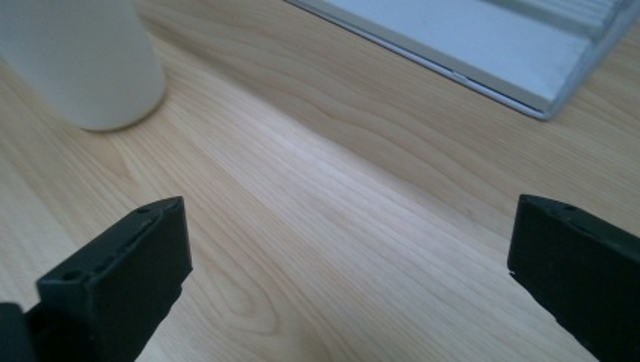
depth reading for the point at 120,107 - 18.4 cm
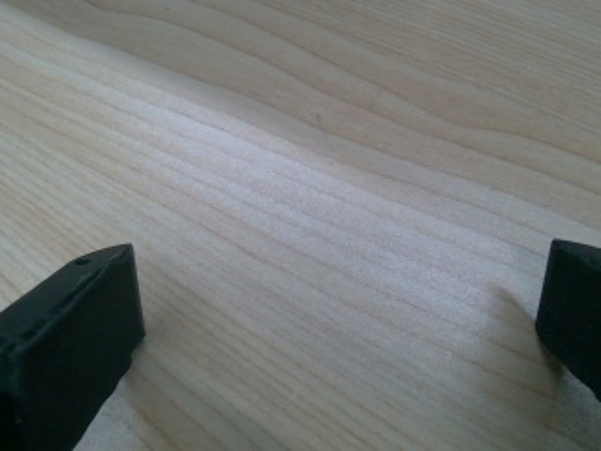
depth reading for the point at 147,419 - 9.0 cm
